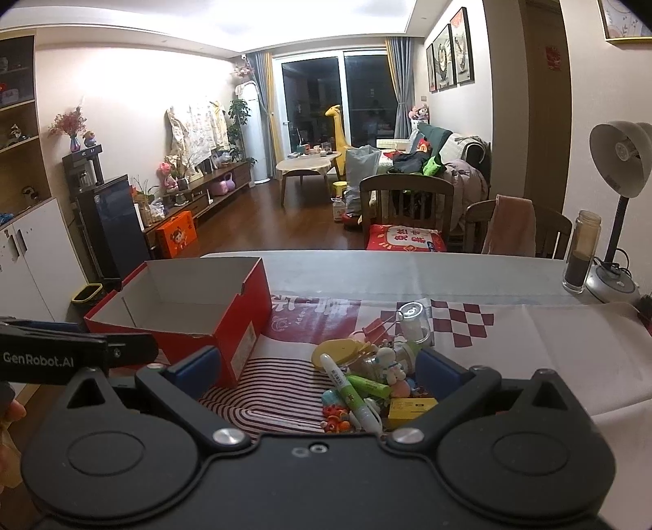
please estimate depth for the point at column 461, row 47 Answer: about 1819 mm
How much farther from the viewer is the yellow disc-shaped toy seen at column 338, row 353 than the white figurine seen at column 389, row 363? Answer: about 57 mm
Along the viewing direction, how far away is the white-and-green marker pen seen at column 351, row 391? Answer: about 351 mm
what is distance of the point at column 452, row 149 to the camera Answer: about 2015 mm
What's the depth of the yellow block seen at column 410, row 408 in this frame? Answer: about 320 mm
What's the camera depth reading for the point at column 490, row 300? Answer: about 523 mm
